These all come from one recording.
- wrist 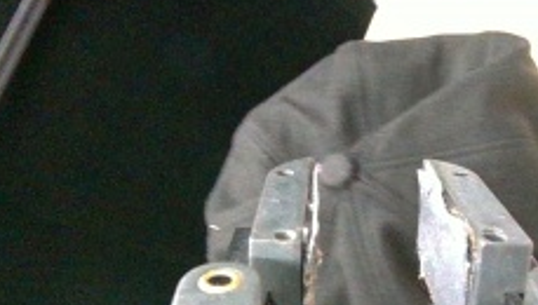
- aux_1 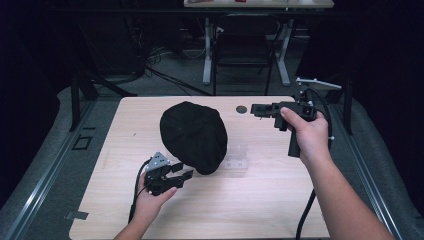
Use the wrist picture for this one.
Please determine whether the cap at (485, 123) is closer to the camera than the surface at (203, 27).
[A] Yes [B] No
[A] Yes
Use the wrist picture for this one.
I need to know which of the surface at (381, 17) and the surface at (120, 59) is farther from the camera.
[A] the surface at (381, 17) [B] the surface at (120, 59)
[B] the surface at (120, 59)
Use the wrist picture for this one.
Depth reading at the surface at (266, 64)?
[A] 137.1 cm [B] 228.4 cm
[A] 137.1 cm
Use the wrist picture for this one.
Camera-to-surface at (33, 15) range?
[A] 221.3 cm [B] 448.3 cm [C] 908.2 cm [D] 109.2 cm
[D] 109.2 cm
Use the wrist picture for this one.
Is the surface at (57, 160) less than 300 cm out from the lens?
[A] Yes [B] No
[A] Yes
